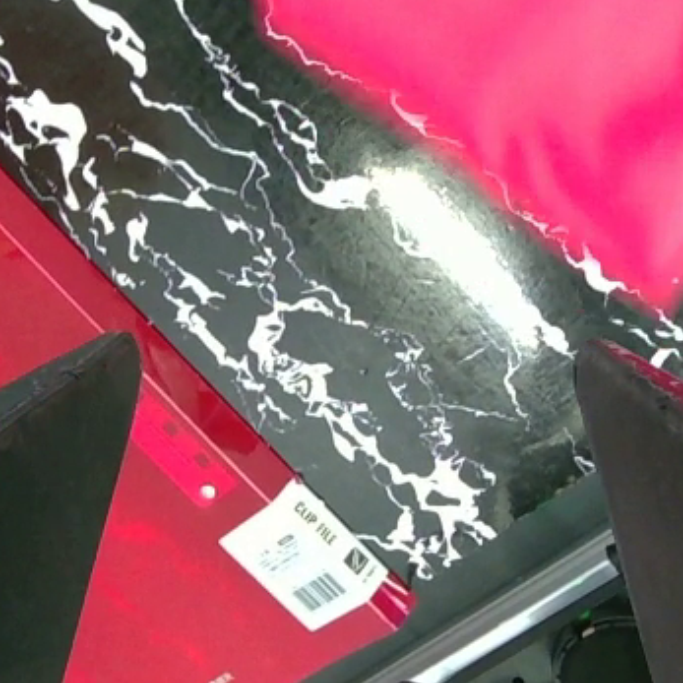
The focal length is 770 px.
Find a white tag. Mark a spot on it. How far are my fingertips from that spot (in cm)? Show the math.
Where the fingertips would meet: pixel (357, 353), depth ≈ 14.9 cm
White tag: pixel (292, 546), depth ≈ 38.4 cm
Ahead = object depth − fingertip depth = 38.4 − 14.9 = 23.5 cm
Right of the fingertips ≈ -3.6 cm
Down from the fingertips ≈ 12.8 cm
Distance = √(ahead² + right² + down²) = √(23.5² + (-3.6)² + 12.8²) = 27.0 cm
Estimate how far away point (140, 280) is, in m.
0.37
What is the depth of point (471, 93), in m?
0.32
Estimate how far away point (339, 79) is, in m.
0.33
